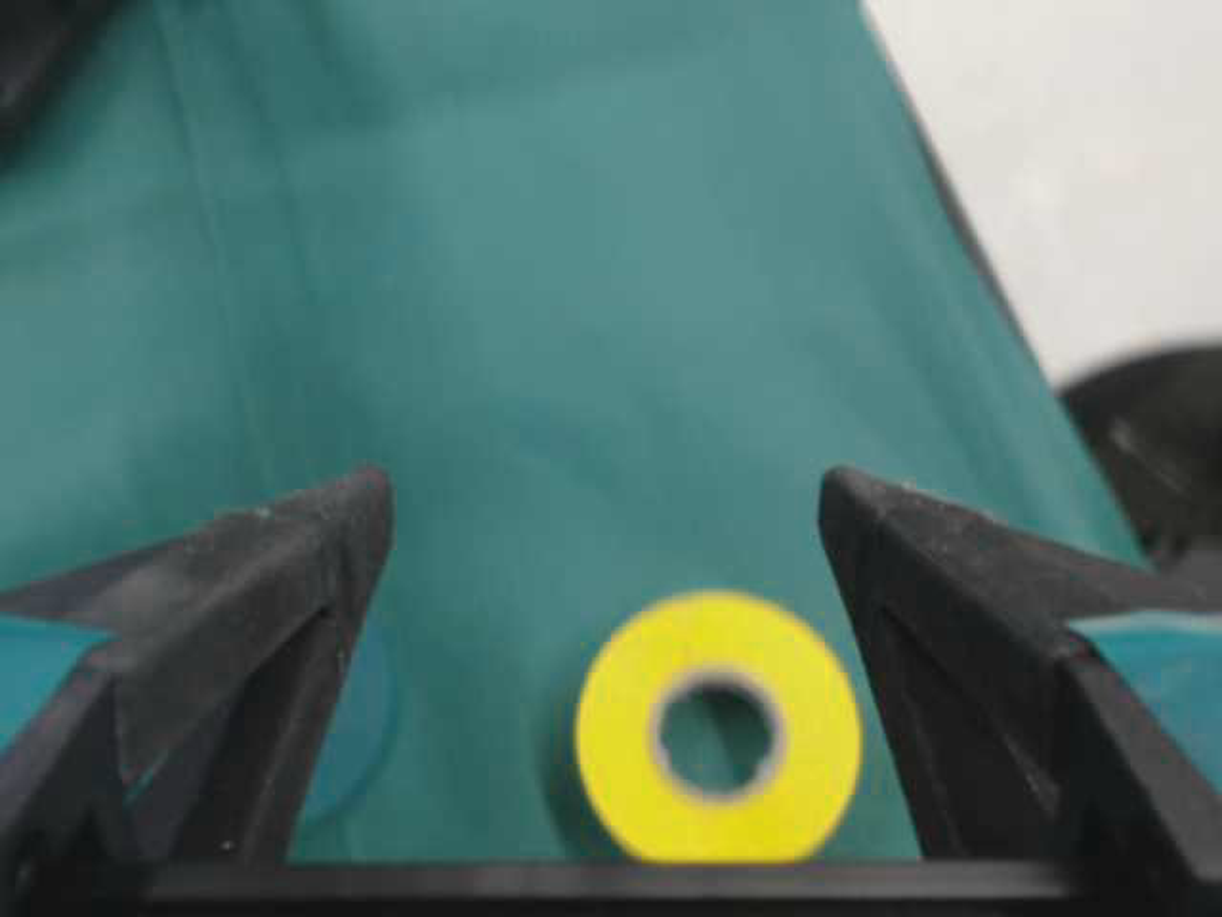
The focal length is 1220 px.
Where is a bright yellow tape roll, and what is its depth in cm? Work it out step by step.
Position in the image: (739, 640)
Edges: (577, 727), (860, 727)
Size in pixels = 860 − 577 = 283 px
True size ≈ 7.6 cm
Distance = focal length × true size ÷ size in pixels = 1220 × 7.6 ÷ 283 = 32.8 cm
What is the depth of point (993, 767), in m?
0.13
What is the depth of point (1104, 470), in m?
0.67
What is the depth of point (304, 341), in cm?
39.2
